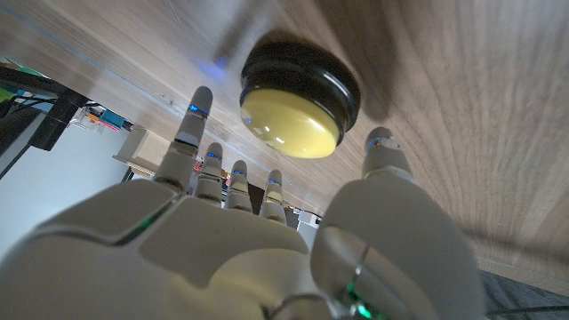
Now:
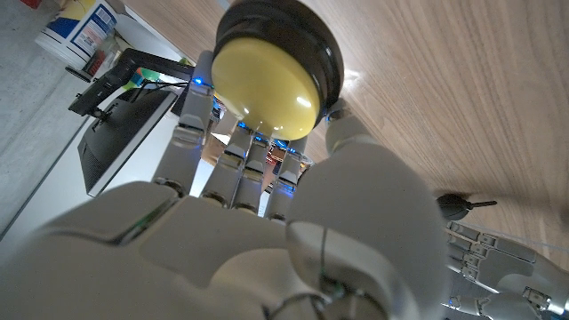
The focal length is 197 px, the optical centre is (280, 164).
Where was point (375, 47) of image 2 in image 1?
[221, 88]
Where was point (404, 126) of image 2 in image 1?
[297, 162]
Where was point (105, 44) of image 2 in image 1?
out of view
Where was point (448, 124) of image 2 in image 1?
[331, 164]
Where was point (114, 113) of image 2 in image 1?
out of view
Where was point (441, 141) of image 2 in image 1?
[334, 176]
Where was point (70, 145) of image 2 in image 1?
out of view
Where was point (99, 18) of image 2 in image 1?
out of view
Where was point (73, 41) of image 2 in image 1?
out of view
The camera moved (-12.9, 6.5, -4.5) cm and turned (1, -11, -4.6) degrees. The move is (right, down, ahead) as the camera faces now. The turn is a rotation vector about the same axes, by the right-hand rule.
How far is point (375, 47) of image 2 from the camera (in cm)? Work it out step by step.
Same point in image 1: (221, 88)
Lens distortion: small, but non-square pixels can throw off triangulation
Depth by eye ≈ 23.7 cm
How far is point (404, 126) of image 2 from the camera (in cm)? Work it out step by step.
Same point in image 1: (297, 162)
Lens distortion: small
Without the rotation = (297, 162) rotated by (-1, 11, 4.6) degrees = (336, 168)
Shift in x = 336 - 404 = -68 px
Pixels from centre = 336 - 280 = 56 px
Depth = (focal length · move right - pixels from centre · move ahead) / shift = (197 · (-12.9) - 56 · (-4.5)) / (-68) = (-2541.3 - (-252)) / (-68) = -2289.3 / (-68) = 33.7 cm
